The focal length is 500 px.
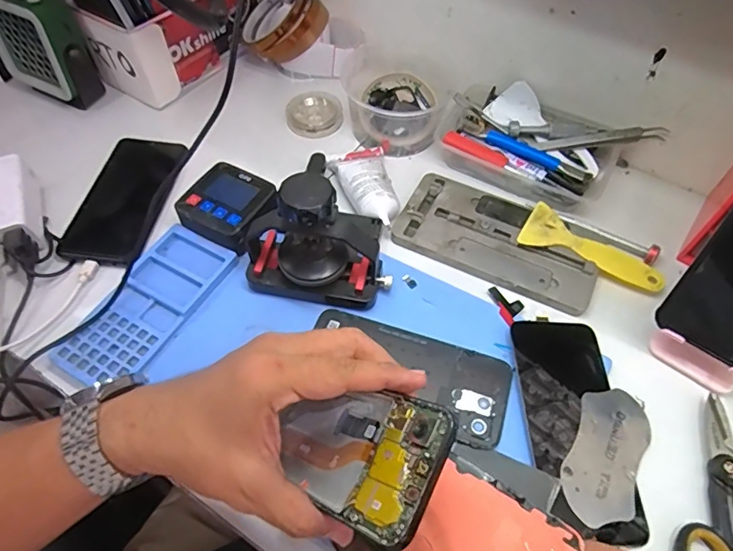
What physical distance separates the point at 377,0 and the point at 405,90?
0.101 meters

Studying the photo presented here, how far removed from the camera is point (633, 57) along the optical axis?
0.455m

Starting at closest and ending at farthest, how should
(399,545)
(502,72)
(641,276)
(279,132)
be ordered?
(399,545) < (641,276) < (502,72) < (279,132)

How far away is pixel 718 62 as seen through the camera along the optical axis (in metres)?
0.421

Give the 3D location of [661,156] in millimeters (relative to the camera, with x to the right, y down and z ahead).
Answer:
(292, -118, 500)

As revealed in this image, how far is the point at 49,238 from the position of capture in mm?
461

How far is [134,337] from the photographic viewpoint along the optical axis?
39.9 cm

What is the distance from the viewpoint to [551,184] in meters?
0.474

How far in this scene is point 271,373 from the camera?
0.858 ft

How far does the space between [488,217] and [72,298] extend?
372 millimetres

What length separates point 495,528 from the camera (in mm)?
292

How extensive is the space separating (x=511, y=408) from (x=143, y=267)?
322 mm

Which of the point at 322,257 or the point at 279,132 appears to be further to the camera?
the point at 279,132

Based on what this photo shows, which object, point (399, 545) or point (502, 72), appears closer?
point (399, 545)

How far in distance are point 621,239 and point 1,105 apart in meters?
0.694

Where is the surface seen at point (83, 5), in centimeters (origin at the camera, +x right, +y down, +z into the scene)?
(-29.2, -27.9, 52.2)

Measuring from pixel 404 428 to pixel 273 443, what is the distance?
0.072m

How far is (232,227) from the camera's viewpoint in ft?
1.403

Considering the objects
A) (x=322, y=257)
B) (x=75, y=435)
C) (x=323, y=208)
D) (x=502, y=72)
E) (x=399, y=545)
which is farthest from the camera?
(x=502, y=72)

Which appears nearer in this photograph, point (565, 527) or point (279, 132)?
point (565, 527)

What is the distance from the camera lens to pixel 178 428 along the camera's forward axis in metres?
0.266

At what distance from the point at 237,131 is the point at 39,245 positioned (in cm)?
23.9

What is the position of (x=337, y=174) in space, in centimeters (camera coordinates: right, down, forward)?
(-2.9, -10.1, 50.2)
